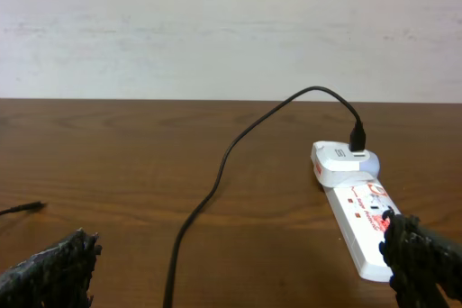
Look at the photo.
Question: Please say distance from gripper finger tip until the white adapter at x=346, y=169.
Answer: 26.4 cm

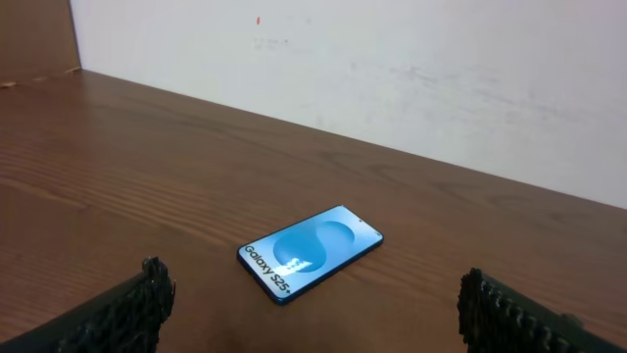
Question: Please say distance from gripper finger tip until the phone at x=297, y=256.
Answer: 23.1 cm

